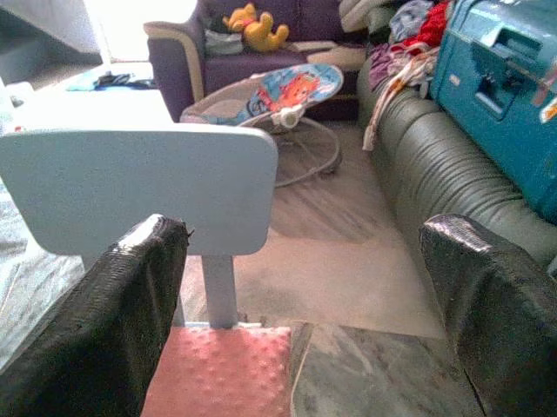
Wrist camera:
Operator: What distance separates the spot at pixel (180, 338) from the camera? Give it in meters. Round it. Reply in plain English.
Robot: From where the picture was taken, the spot at pixel (180, 338) is about 0.53 meters away.
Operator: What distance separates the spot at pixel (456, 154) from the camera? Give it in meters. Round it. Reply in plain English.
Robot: From where the picture was taken, the spot at pixel (456, 154) is about 0.80 meters away.
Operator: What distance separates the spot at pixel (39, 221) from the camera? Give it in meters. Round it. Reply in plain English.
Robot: From where the picture was taken, the spot at pixel (39, 221) is about 0.49 meters away.
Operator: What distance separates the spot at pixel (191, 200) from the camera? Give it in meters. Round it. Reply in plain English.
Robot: From where the picture was taken, the spot at pixel (191, 200) is about 0.48 meters away.
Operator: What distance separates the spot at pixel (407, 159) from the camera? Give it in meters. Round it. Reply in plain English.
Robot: From where the picture was taken, the spot at pixel (407, 159) is about 0.95 meters away.
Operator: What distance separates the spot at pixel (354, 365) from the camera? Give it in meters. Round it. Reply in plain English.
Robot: From where the picture was taken, the spot at pixel (354, 365) is about 0.86 meters away.
